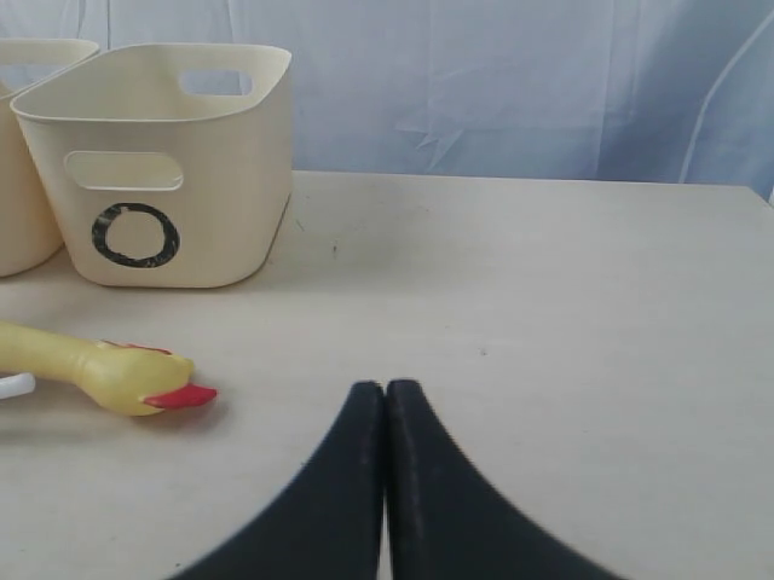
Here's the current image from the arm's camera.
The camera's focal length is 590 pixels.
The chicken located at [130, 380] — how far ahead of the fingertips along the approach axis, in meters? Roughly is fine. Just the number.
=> 0.20
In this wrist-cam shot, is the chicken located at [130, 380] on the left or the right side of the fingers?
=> left
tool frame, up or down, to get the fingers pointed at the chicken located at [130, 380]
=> down
